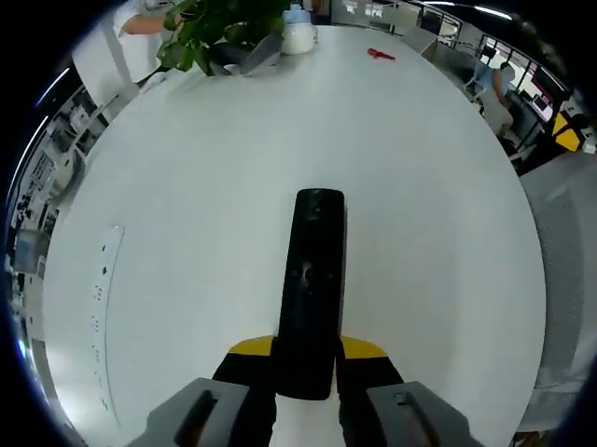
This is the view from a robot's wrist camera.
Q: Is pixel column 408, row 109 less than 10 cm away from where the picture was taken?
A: No
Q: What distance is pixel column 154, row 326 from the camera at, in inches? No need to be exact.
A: Close to 5 in.
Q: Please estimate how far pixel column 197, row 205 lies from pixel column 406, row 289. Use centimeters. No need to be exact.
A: Close to 20 cm.
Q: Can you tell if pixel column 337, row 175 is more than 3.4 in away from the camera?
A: Yes
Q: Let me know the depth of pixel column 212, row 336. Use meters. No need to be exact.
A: 0.12 m.
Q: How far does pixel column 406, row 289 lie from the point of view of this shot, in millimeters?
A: Approximately 134 mm.
